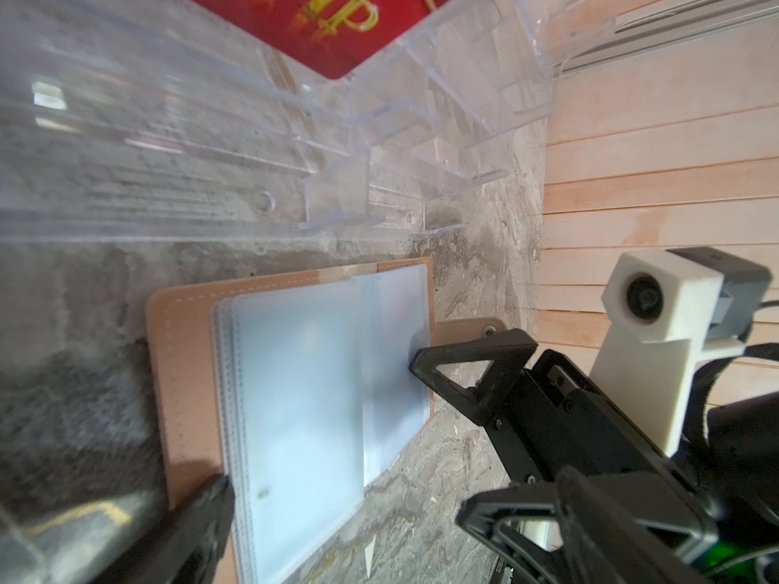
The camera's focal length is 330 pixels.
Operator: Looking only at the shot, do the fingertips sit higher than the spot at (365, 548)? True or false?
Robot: true
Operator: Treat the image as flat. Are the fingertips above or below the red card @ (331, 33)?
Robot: below
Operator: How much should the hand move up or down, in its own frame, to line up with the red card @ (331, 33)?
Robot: up 4.2 in
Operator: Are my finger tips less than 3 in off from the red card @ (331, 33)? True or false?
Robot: false
